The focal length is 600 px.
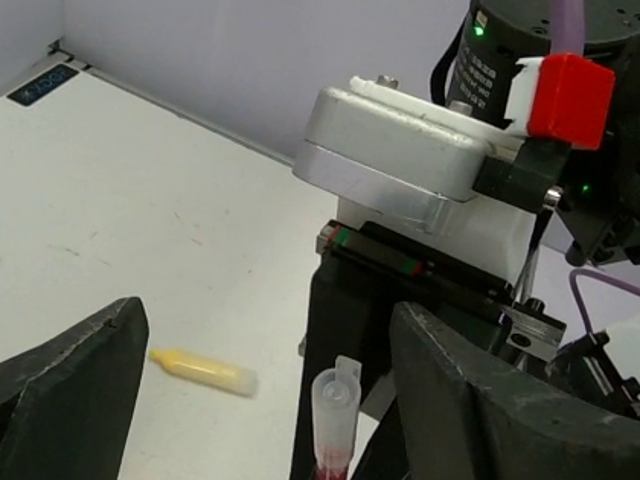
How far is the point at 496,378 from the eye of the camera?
94mm

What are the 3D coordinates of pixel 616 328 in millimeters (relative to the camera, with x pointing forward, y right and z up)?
(506, 245, -73)

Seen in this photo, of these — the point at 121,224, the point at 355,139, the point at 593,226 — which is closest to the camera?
the point at 355,139

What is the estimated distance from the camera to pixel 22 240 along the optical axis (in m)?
0.603

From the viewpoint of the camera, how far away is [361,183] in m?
0.142

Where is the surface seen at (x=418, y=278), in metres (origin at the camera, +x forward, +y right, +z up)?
(0.182, 0.029, -0.011)

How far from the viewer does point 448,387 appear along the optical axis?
96 mm

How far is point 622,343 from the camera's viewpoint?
1.636 feet

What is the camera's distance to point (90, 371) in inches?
4.28

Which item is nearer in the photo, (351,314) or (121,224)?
(351,314)

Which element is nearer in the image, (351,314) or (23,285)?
(351,314)

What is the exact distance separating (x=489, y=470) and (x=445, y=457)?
22 millimetres

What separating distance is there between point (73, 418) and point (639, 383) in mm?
493

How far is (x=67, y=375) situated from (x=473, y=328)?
115 millimetres

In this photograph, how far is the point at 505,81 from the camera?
20.3 centimetres

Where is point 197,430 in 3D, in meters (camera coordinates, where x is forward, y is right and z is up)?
(0.520, -0.108, -0.168)

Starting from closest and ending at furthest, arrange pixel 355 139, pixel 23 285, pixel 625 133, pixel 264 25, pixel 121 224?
pixel 355 139 → pixel 625 133 → pixel 23 285 → pixel 121 224 → pixel 264 25

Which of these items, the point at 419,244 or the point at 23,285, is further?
the point at 23,285

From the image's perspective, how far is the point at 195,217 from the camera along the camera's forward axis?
69.3 cm

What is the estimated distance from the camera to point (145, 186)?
70.4 centimetres

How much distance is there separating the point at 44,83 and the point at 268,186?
337 millimetres

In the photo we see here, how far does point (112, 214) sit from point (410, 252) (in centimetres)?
54.0

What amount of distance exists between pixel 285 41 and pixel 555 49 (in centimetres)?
65.5
